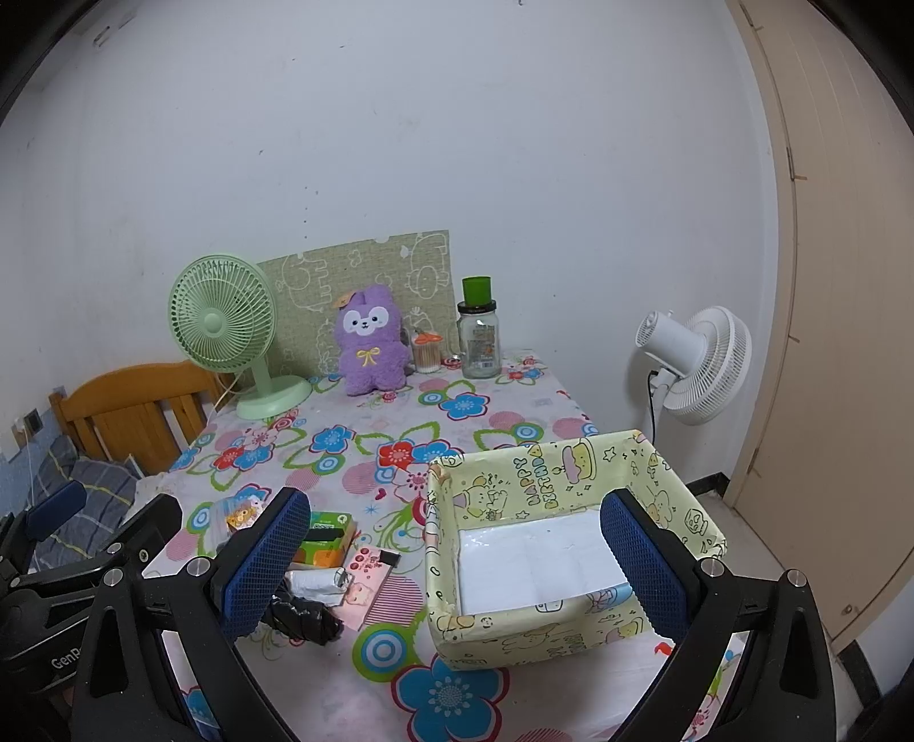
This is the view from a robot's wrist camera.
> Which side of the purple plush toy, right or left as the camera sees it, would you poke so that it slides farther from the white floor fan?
Right
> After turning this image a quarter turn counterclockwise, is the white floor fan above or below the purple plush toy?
Above
